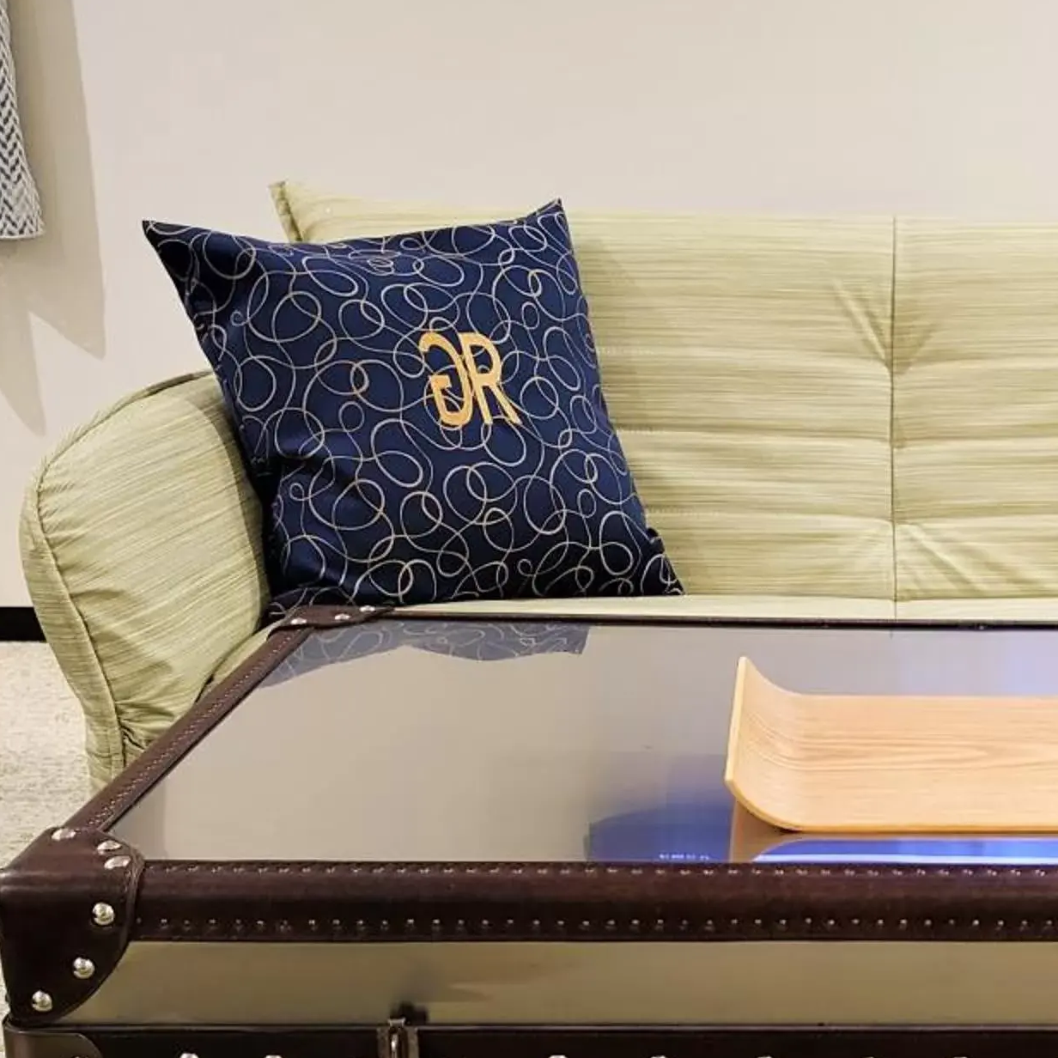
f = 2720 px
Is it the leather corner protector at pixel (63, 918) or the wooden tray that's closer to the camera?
The leather corner protector

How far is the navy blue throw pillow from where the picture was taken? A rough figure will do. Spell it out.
Two hundred twenty-eight centimetres

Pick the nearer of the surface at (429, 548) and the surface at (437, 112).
The surface at (429, 548)

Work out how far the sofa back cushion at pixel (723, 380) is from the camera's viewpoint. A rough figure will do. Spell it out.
Two hundred forty-six centimetres

